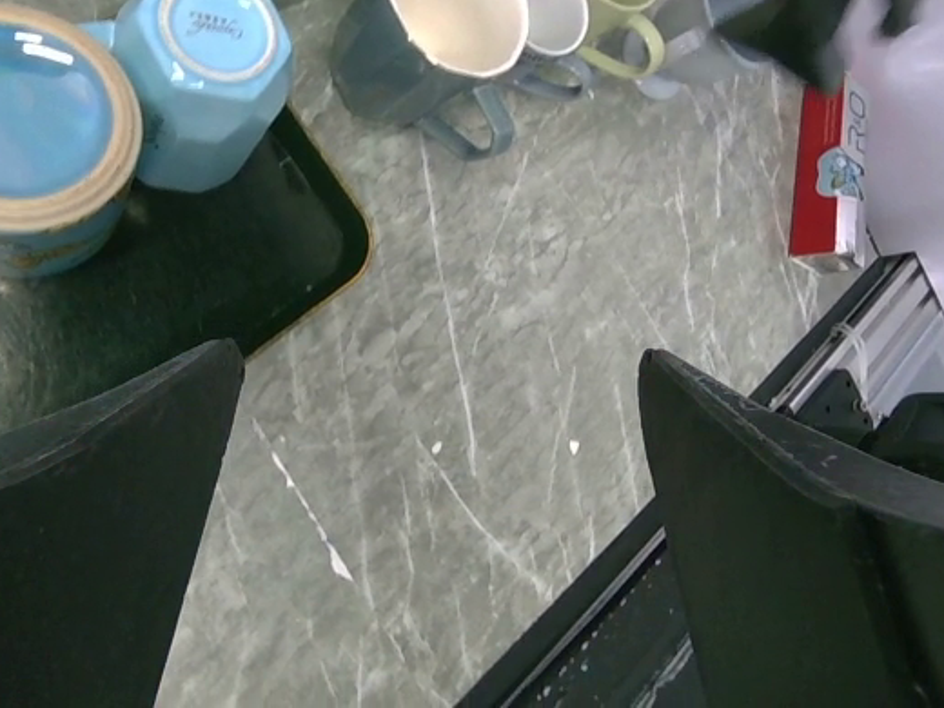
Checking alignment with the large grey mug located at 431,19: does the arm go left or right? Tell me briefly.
The large grey mug located at 431,19 is positioned to the gripper's left.
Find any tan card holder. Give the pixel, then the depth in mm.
I don't see any tan card holder in this image.
